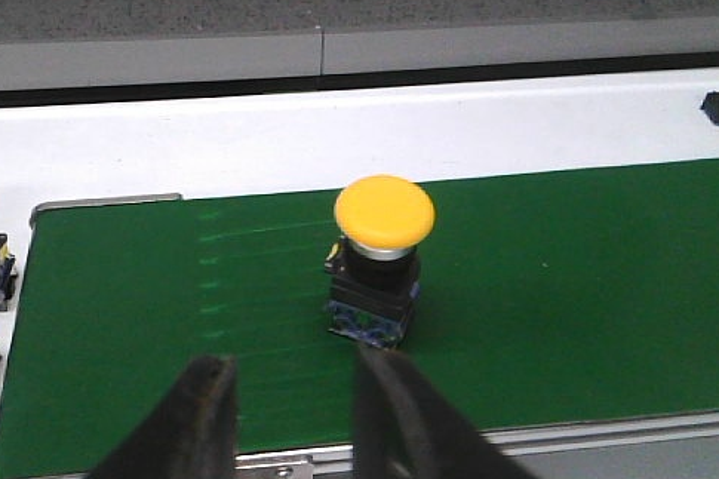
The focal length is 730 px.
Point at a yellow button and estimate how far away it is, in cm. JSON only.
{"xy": [383, 212], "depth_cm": 28.3}
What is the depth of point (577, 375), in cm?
31.3
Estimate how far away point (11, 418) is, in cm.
29.9
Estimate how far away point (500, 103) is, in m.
0.552
